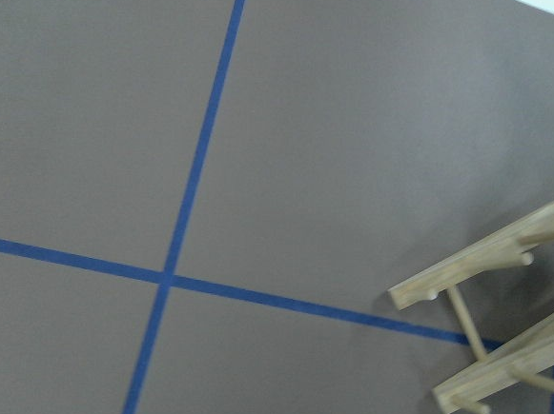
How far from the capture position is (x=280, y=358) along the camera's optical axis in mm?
394

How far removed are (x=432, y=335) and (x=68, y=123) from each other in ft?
1.282

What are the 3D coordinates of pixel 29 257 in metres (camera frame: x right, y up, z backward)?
(-0.203, -0.041, -0.367)

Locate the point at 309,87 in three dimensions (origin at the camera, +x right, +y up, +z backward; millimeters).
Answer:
(33, 123, -450)

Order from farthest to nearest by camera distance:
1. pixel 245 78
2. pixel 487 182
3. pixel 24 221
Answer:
pixel 487 182, pixel 245 78, pixel 24 221

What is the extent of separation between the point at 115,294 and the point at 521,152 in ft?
1.457

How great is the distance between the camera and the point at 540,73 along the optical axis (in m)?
0.516

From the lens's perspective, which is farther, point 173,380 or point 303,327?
point 303,327

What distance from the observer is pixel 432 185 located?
459 millimetres

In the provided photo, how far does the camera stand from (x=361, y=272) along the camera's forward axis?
1.394 feet

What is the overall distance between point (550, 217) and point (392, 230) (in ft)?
0.529

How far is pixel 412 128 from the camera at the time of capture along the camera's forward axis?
0.467m

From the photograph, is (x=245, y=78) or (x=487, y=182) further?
(x=487, y=182)

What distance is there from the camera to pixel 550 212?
0.449 meters

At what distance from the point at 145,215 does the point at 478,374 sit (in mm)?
341

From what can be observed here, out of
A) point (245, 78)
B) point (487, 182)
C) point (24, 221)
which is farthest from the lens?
point (487, 182)

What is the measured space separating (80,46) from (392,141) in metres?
0.315

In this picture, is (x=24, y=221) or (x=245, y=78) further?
(x=245, y=78)

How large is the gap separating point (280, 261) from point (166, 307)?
10.8 cm

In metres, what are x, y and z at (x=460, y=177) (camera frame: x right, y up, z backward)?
(0.195, 0.031, -0.468)

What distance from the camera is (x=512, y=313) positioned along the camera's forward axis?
0.450 m

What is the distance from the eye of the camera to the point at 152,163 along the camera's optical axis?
40.3 centimetres

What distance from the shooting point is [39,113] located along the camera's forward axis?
0.391 meters
